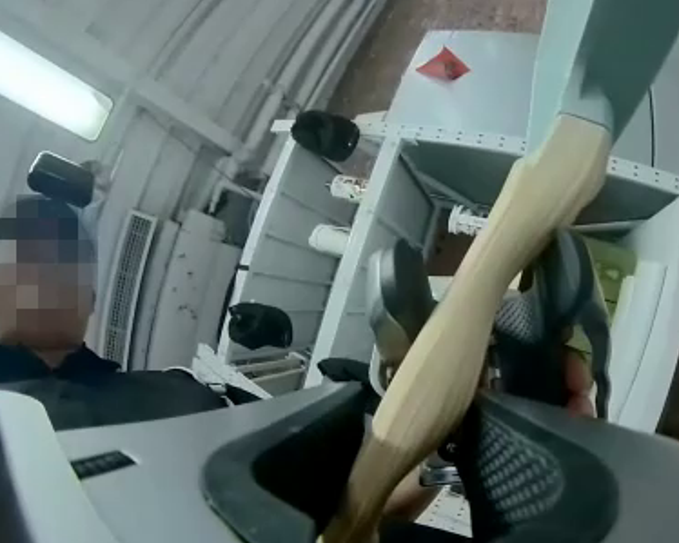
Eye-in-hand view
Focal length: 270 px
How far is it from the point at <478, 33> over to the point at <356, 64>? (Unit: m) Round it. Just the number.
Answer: 1.5
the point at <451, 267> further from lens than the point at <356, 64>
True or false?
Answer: false
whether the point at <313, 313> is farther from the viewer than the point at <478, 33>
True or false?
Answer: true
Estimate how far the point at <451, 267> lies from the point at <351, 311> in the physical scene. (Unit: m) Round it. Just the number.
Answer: 0.6
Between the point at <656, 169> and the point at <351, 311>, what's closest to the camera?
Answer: point at <656, 169>
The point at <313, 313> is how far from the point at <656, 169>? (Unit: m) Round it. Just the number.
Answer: 1.5
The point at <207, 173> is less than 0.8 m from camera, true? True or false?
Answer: false
